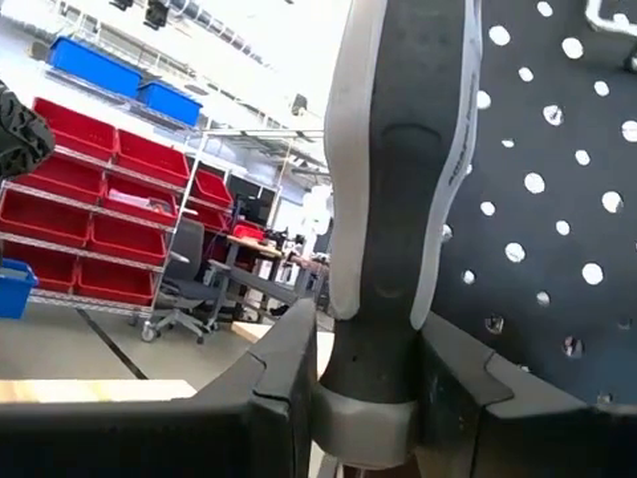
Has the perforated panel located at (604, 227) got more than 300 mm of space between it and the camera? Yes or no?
no
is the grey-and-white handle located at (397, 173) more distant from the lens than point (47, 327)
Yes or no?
no
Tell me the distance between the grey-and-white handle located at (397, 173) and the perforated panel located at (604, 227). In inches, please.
4.3 in
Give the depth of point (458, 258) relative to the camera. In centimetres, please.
15.6 cm
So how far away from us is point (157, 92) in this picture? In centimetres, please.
320.0 cm
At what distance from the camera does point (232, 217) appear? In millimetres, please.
4186 mm
